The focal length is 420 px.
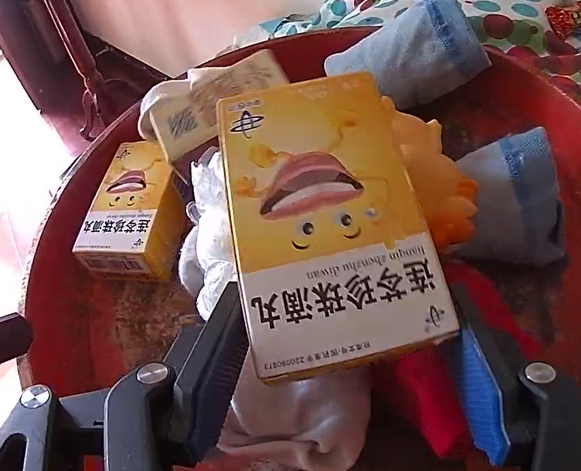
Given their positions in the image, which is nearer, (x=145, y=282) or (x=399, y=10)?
(x=145, y=282)

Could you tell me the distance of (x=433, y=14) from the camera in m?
0.203

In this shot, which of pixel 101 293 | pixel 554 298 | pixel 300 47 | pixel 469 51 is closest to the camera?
pixel 554 298

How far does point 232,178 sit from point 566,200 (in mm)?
183

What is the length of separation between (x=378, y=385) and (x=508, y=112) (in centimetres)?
19.2

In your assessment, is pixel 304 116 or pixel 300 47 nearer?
pixel 304 116

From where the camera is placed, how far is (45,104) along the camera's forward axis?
178.5 centimetres

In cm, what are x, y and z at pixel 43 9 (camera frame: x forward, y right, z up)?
(170.0, -136.1, 112.3)

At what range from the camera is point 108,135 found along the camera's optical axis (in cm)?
25.4

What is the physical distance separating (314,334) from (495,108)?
8.61 inches

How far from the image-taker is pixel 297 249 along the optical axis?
103mm

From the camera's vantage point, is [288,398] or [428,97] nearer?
[288,398]

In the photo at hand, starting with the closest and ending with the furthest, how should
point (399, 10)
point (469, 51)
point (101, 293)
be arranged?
point (469, 51)
point (101, 293)
point (399, 10)

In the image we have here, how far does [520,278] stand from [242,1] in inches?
30.19

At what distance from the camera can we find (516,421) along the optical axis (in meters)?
0.068

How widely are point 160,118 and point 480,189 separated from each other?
0.616 feet

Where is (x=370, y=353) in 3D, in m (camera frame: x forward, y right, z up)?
(0.092, 0.018, -0.027)

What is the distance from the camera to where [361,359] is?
93mm

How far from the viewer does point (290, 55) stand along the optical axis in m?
0.286

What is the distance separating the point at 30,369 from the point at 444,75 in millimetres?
267

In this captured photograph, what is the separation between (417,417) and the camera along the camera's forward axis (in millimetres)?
126

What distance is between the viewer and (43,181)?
1414 millimetres

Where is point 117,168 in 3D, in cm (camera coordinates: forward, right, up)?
(24.1, -10.8, 3.8)
